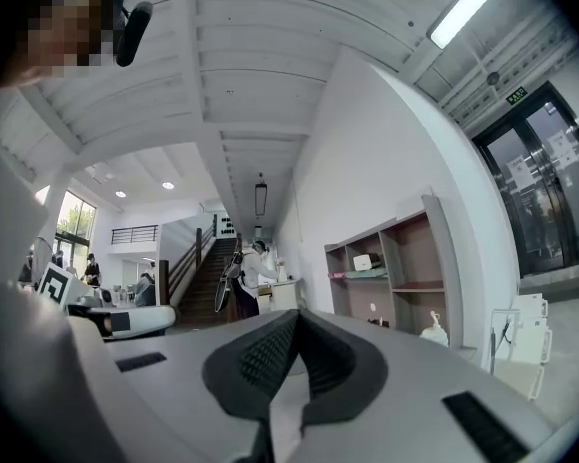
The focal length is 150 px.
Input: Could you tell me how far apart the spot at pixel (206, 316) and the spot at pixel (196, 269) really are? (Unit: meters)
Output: About 1.99 meters.
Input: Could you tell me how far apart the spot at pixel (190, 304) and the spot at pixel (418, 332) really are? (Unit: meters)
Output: About 4.01 meters.
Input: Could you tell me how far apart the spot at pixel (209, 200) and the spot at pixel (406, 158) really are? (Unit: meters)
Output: About 7.62 meters.
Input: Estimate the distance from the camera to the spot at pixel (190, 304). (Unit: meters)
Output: About 2.98 meters.
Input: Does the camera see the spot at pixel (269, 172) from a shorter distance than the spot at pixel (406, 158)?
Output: No.
